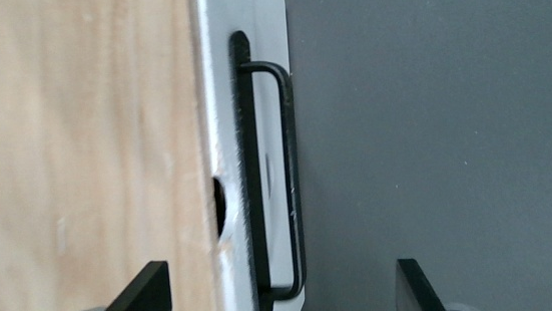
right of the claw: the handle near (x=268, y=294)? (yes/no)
no

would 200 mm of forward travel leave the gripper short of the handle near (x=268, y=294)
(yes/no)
no

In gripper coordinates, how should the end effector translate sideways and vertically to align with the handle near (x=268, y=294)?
18 mm to the left and 59 mm down

